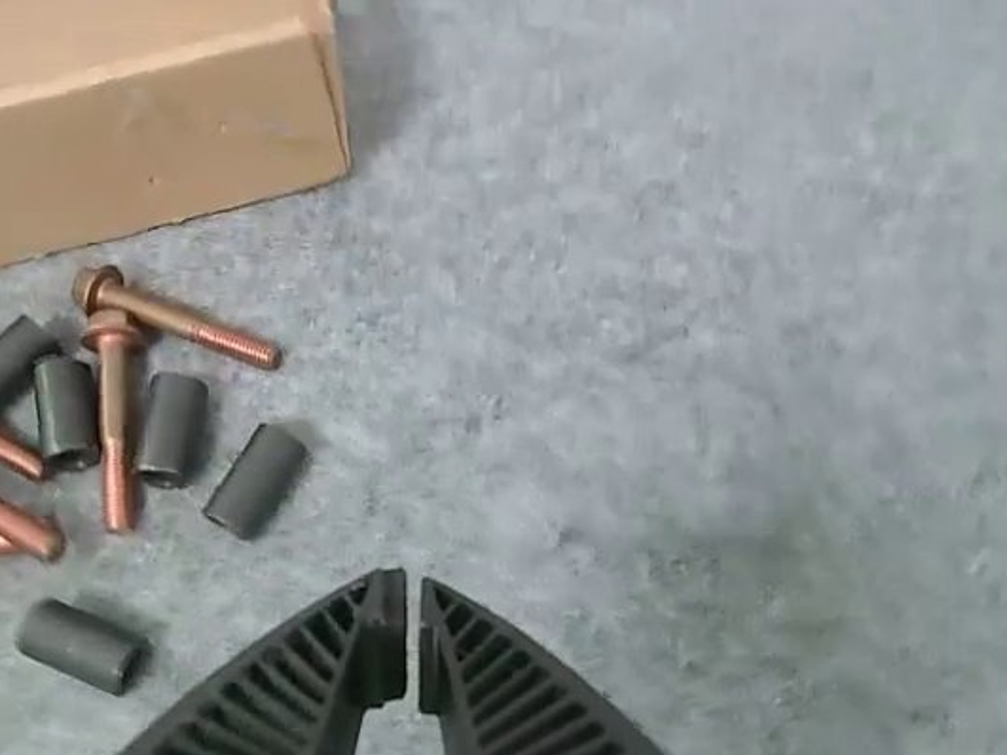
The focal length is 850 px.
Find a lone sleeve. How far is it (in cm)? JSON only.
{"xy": [86, 645], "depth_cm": 24.4}
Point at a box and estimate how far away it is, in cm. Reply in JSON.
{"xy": [93, 154], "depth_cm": 27.9}
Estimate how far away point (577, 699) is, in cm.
10.2
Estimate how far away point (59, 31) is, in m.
0.360
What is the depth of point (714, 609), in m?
0.254
